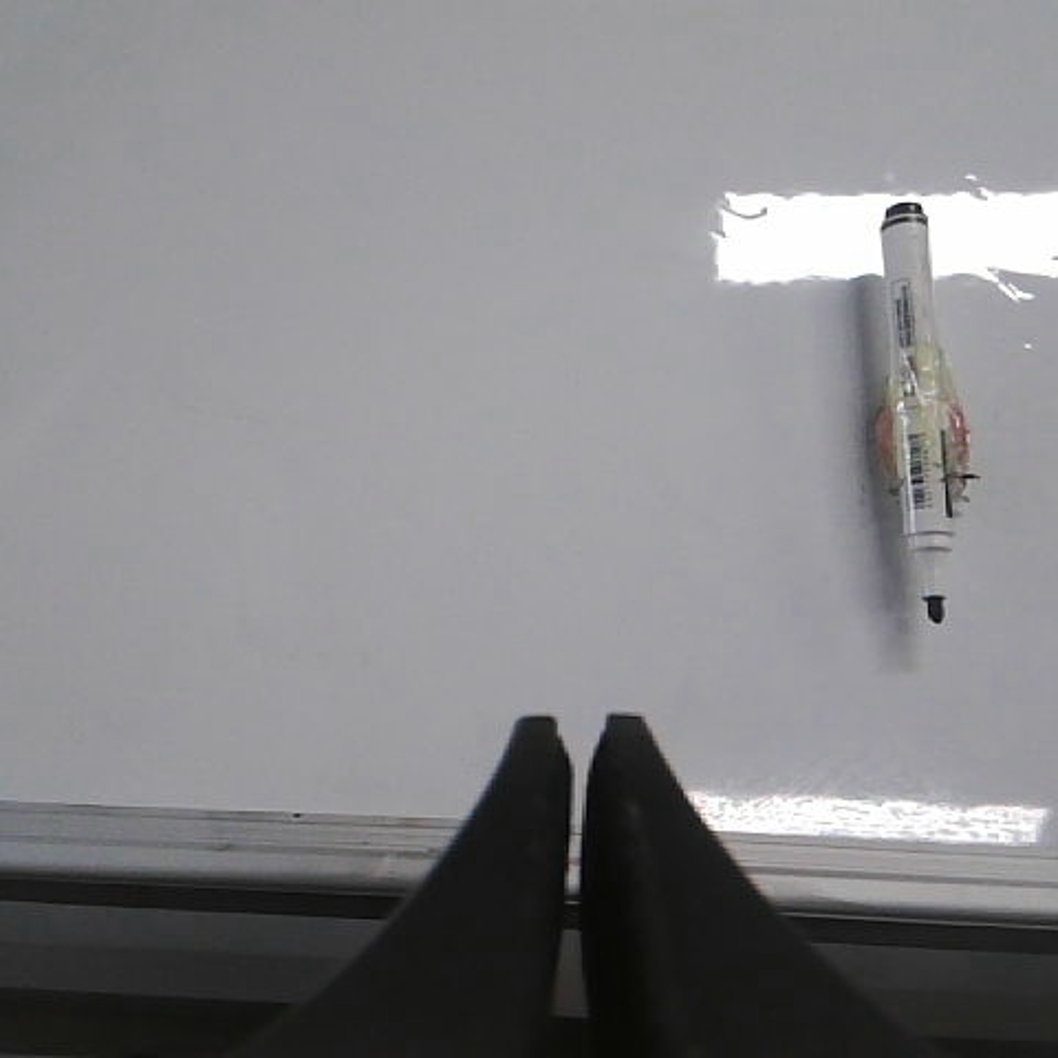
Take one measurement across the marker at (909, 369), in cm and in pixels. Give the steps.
Real span: about 11.6 cm
Edges: (881, 222), (947, 560)
Apparent span = sqrt((947 - 881)^2 + (560 - 222)^2) = 344 px
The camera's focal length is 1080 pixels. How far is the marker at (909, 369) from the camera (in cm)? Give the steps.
Depth = focal length * real span / apparent span = 1080 * 11.6 / 344 = 36.4 cm
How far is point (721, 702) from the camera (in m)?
0.33
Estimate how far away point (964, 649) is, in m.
0.34
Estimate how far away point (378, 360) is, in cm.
36.8
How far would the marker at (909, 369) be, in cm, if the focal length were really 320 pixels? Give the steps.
Depth = focal length * real span / apparent span = 320 * 11.6 / 344 = 10.8 cm
